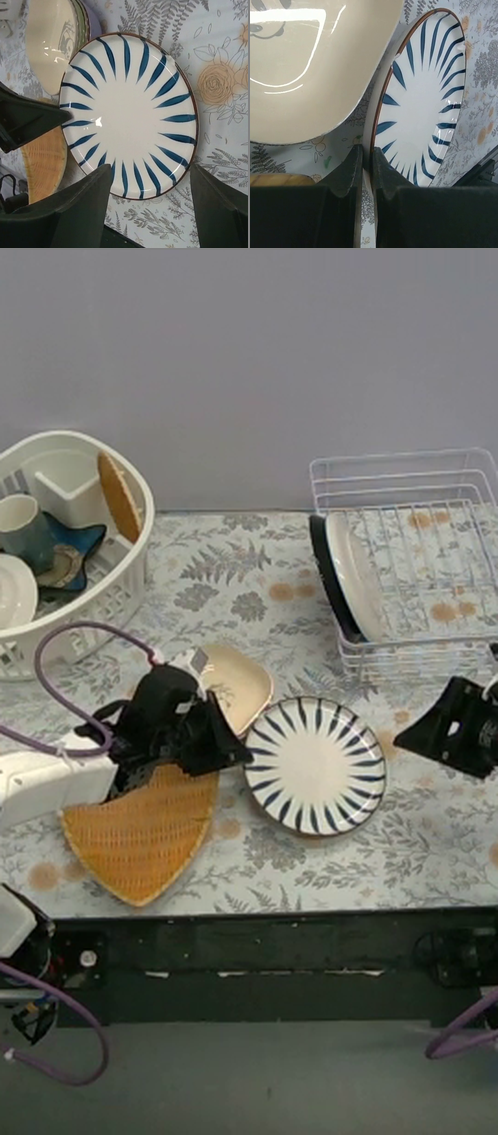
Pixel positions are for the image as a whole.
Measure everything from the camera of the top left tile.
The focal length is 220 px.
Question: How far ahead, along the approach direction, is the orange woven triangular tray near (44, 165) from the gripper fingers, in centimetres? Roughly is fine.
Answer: Approx. 18 centimetres.

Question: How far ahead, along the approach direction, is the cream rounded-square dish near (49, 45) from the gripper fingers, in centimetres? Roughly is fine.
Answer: Approx. 28 centimetres.

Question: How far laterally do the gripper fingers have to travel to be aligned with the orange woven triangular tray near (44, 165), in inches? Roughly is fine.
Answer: 9 inches to the left.

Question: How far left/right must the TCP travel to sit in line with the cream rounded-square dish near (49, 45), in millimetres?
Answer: 171 millimetres to the left.

